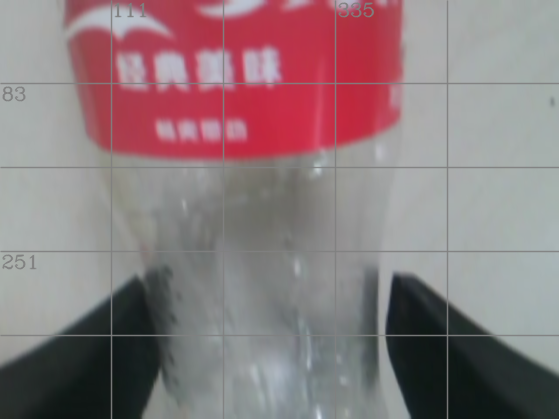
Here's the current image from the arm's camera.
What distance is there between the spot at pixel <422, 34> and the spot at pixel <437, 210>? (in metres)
0.054 m
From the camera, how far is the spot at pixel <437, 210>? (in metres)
0.137 m
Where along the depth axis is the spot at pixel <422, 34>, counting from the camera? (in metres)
0.117 m
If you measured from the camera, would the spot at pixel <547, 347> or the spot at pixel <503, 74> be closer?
The spot at pixel <503, 74>
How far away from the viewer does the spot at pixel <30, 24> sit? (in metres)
0.113 m
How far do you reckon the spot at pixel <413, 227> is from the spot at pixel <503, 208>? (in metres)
0.028 m
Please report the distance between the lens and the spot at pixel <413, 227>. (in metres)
0.139 m
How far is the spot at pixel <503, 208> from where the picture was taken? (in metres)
0.137 m
